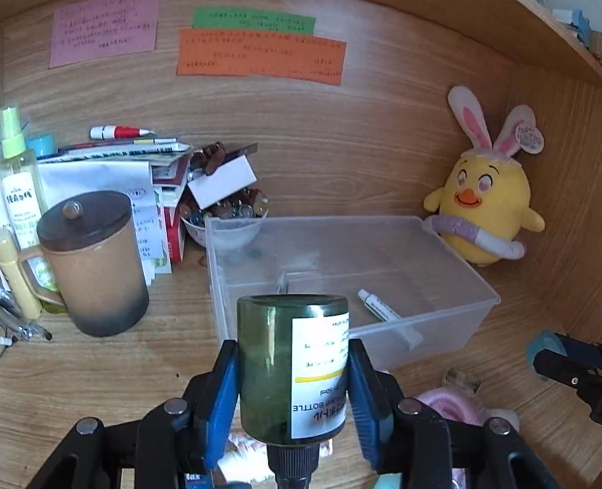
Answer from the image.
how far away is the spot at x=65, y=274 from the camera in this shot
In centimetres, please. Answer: around 18.8 cm
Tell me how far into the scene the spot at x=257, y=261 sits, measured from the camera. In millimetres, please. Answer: around 340 mm
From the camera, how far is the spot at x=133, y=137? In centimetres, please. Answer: around 30.9 cm
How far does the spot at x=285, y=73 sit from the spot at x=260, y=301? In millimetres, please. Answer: around 333 mm
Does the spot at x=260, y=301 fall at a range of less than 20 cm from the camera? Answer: yes
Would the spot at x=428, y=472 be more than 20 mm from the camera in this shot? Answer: yes
